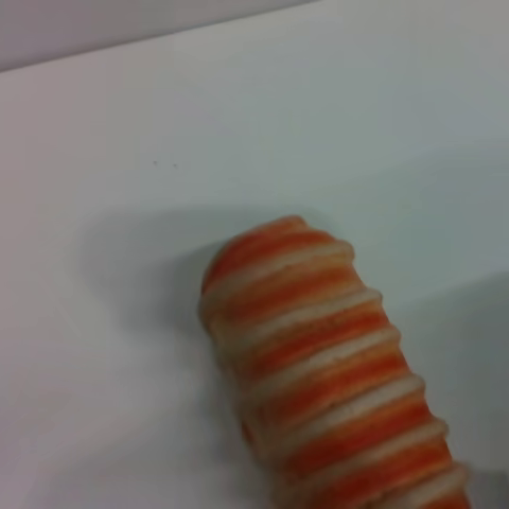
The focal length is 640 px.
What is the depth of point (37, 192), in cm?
27.1
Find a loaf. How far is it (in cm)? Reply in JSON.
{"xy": [320, 371], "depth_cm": 20.9}
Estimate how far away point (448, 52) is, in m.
0.319
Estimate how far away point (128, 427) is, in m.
0.239
